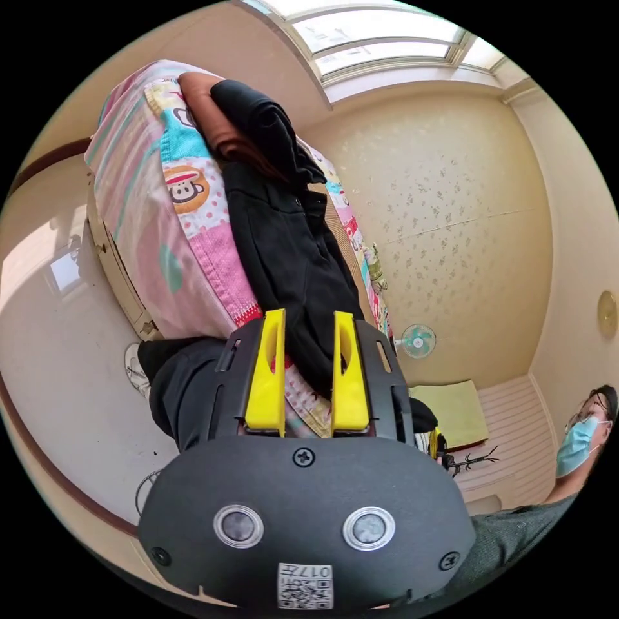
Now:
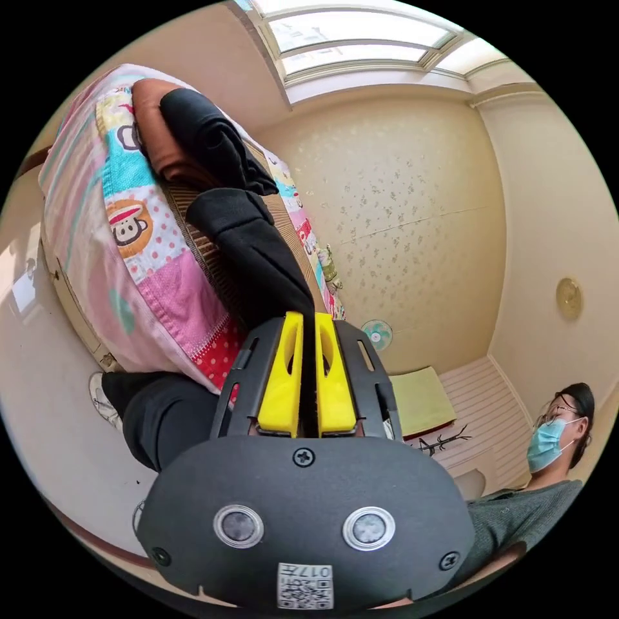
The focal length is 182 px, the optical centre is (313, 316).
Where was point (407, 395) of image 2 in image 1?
[444, 408]
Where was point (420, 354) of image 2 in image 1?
[461, 365]
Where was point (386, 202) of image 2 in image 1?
[433, 201]
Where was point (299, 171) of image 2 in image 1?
[344, 169]
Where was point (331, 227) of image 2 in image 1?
[378, 225]
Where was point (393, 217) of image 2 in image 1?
[440, 217]
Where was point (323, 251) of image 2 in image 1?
[369, 249]
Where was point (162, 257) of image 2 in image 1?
[216, 218]
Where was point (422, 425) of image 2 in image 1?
[454, 441]
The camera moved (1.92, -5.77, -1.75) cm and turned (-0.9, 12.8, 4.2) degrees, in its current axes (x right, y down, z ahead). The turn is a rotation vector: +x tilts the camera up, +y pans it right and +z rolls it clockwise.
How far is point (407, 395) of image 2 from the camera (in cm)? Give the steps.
Same point in image 1: (444, 408)
Lens distortion: too large to triangulate
Depth by eye ≈ 255.4 cm
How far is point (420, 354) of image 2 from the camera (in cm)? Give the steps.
Same point in image 1: (461, 365)
Lens distortion: too large to triangulate
Depth by eye ≈ 269.4 cm
